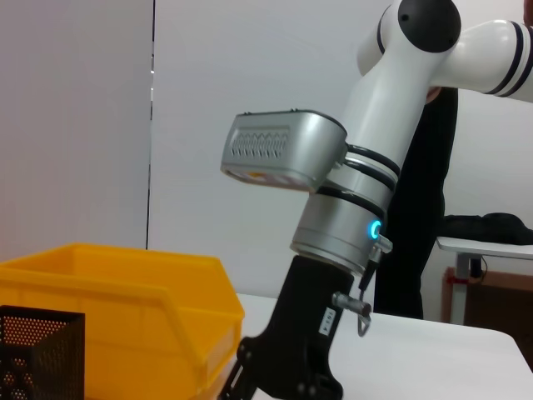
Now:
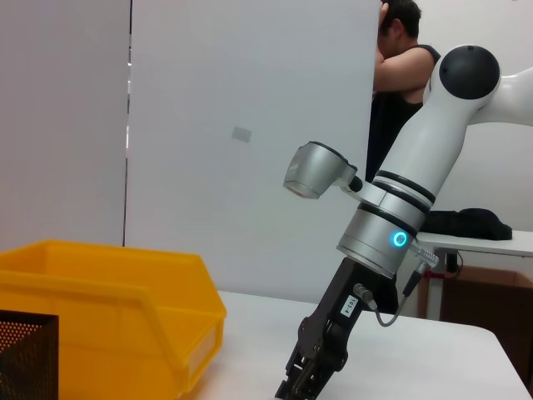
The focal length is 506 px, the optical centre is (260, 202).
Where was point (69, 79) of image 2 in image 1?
[95, 89]
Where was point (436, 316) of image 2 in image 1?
[460, 321]
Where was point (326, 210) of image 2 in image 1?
hidden
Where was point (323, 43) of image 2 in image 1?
[340, 50]
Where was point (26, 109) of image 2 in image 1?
[54, 118]
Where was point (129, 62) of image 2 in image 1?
[152, 70]
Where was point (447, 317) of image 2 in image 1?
[471, 322]
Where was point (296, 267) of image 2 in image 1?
hidden
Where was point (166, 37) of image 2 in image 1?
[187, 46]
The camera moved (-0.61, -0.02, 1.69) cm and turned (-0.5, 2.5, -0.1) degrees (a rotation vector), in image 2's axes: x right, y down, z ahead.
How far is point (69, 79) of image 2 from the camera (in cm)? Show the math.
Same point in image 1: (95, 89)
Lens distortion: small
With the camera's turn undone = (95, 89) rotated by (0.5, -2.5, 0.1) degrees = (70, 82)
Shift in y = 82 − 79 = 3 px, too small to triangulate
Depth ≈ 70.0 cm
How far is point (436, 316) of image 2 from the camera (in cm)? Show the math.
Same point in image 1: (460, 321)
Lens distortion: small
With the camera's turn undone = (460, 321) rotated by (0.5, -2.5, 0.1) degrees = (434, 315)
Shift in x = 434 − 436 = -2 px, too small to triangulate
Depth ≈ 220.7 cm
